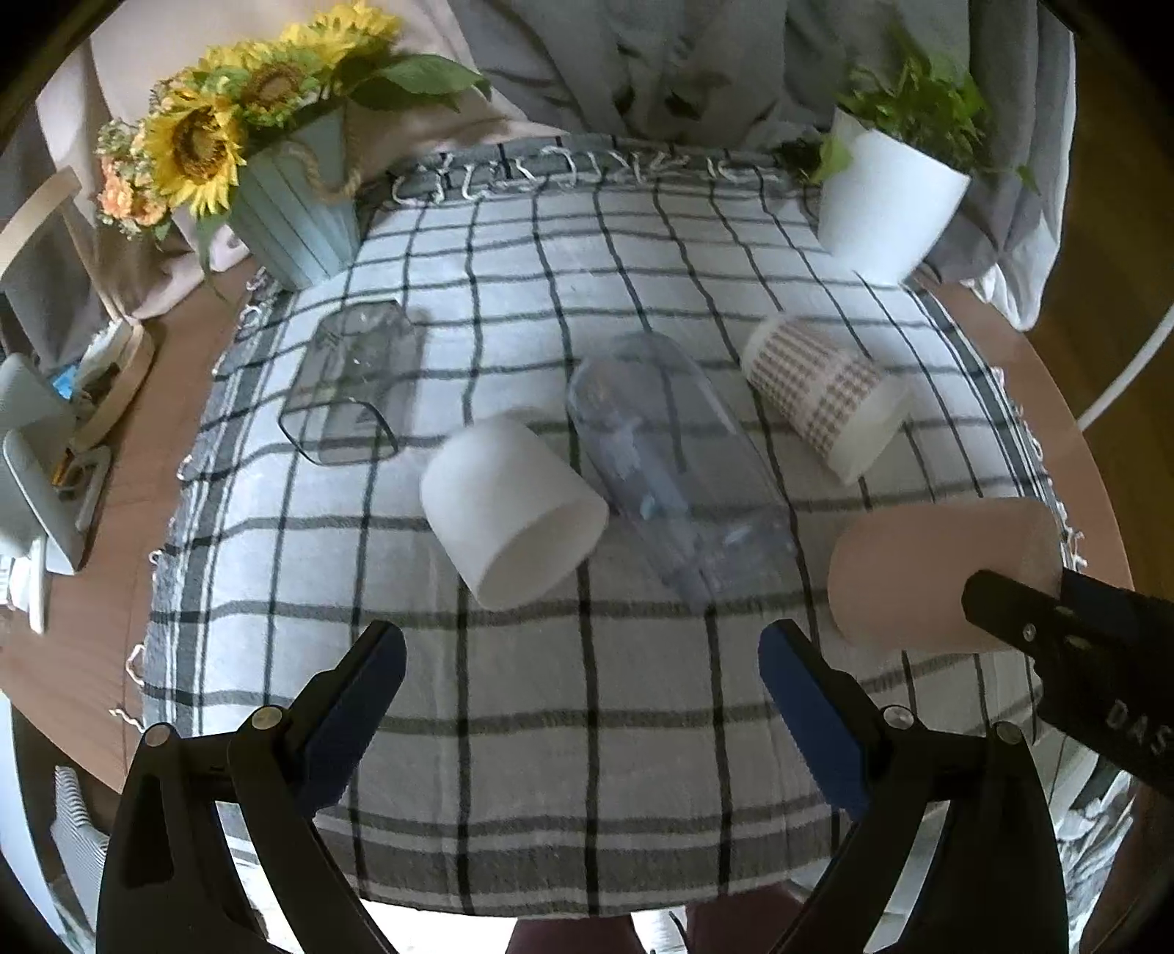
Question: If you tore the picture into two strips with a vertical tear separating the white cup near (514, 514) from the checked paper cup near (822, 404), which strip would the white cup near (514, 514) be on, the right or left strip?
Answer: Left

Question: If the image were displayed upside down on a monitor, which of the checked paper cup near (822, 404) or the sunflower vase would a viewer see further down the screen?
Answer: The sunflower vase

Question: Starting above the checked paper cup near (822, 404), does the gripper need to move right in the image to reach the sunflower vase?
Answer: No

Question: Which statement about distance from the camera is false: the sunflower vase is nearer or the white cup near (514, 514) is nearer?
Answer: The sunflower vase is nearer

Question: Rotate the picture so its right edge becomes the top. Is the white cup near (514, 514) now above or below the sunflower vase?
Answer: Above

